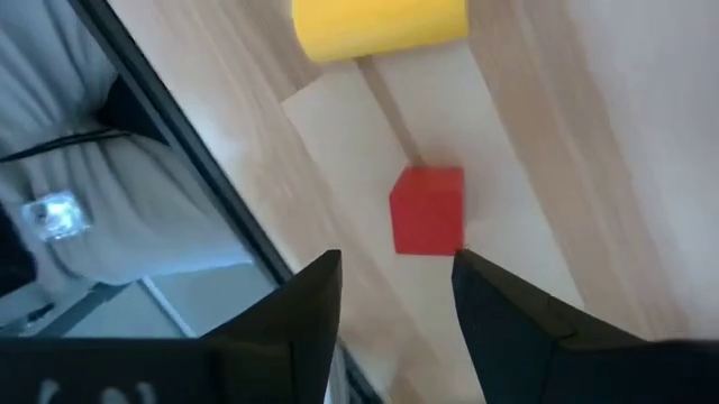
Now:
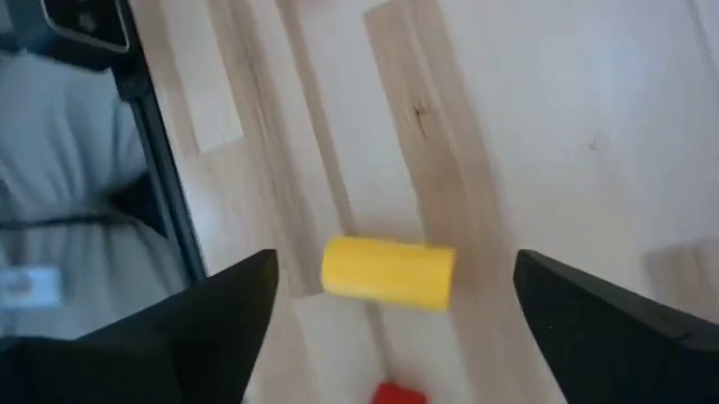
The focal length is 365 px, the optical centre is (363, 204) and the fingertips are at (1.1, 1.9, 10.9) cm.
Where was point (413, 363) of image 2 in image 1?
[437, 133]
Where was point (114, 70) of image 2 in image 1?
out of view
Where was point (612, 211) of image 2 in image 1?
out of view
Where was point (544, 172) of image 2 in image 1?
out of view
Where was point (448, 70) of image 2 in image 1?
out of view
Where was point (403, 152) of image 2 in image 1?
out of view
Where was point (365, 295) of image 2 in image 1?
[358, 52]
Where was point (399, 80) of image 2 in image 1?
out of view
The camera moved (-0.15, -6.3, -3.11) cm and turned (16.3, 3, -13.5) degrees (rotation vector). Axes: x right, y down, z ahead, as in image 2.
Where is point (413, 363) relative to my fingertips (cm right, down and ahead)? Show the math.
Match in image 1: (437, 133)
Lens distortion: small
With the camera's turn undone = (437, 133) rotated by (-16.3, -3, 13.5) degrees = (419, 254)
Parallax in y = 254 - 363 = -109 px
Pixels from centre = 254 - 204 = 50 px
Depth = (focal length · move down - pixels from centre · move ahead) / parallax = (365 · (-6.3) - 50 · (-3.11)) / (-109) = (-2299.5 - (-155.5)) / (-109) = -2144 / (-109) = 19.7 cm
Right of the camera = (x - centre x) · depth / focal length = (413 - 363) · 19.7 / 365 = 2.7 cm
Down from the camera = (y - centre y) · depth / focal length = (363 - 204) · 19.7 / 365 = 8.6 cm
From the fingertips = (right, down, depth) - fingertips = (2.7, 8.6, 19.7) - (1.1, 1.9, 10.9) = (1.6, 6.7, 8.8) cm
If I closed now, would that point be between the fingertips? no
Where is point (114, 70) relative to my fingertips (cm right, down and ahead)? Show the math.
Match in image 1: out of view, so can't triangulate
Depth by eye ≈ 22.4 cm
Right of the camera ≈ -15.5 cm
Down from the camera ≈ -8.4 cm
From the fingertips = (right, down, depth) - fingertips = (-15.5, -8.4, 22.4) - (1.1, 1.9, 10.9) = (-16.6, -10.3, 11.5) cm
If I closed now, would that point be between the fingertips? no
